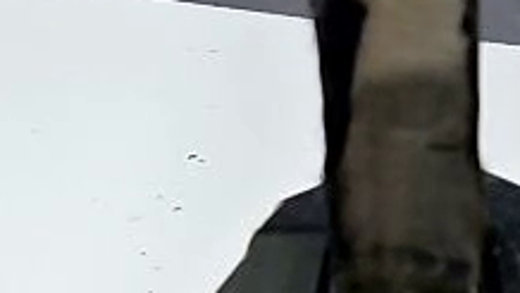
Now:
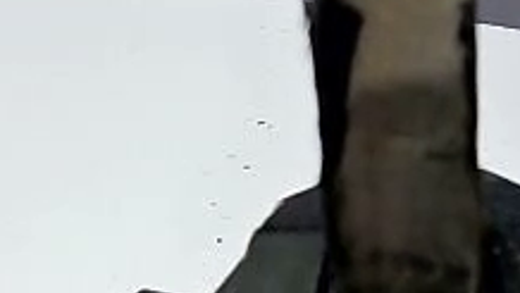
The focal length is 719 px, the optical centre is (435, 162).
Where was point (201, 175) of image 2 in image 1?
[137, 223]
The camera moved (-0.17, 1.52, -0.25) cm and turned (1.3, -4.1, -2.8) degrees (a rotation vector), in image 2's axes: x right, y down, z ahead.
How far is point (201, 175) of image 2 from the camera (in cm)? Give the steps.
Same point in image 1: (137, 223)
Lens distortion: small
With the camera's turn undone = (137, 223) rotated by (-1.3, 4.1, 2.8) degrees = (192, 225)
Disparity in y = 225 - 175 = 50 px
Pixels from centre = 225 - 162 = 63 px
Depth = (focal length × move down - pixels from centre × move ahead) / disparity = (719 × 1.52 - 63 × (-0.25)) / 50 = (1092.88 - (-15.75)) / 50 = 1108.63 / 50 = 22.2 cm
